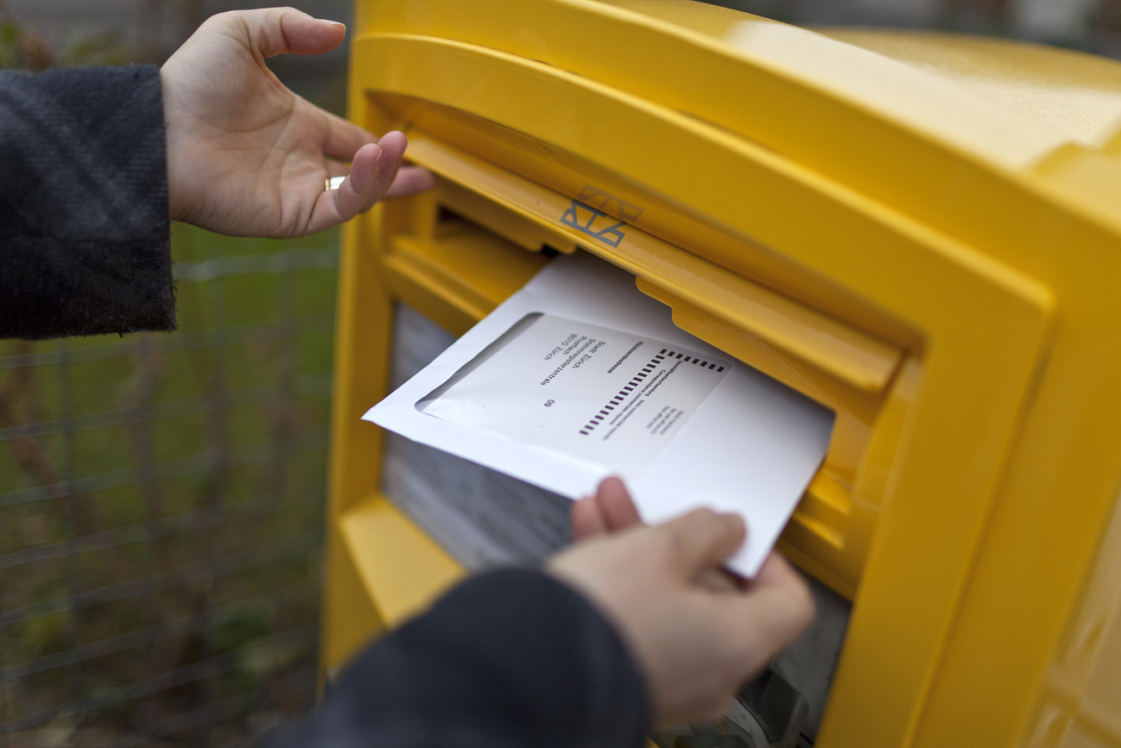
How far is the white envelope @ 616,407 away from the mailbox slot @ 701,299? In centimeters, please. Roughly 7.1 centimeters.
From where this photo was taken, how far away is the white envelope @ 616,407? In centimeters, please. Approximately 51.9 centimeters.
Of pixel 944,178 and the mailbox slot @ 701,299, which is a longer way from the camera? The mailbox slot @ 701,299, by depth.
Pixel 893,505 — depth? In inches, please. The camera is 17.7 inches from pixel 893,505.
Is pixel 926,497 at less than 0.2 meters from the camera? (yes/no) No.
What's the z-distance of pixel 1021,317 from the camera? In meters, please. Pixel 1021,317 sits about 0.401 meters away.
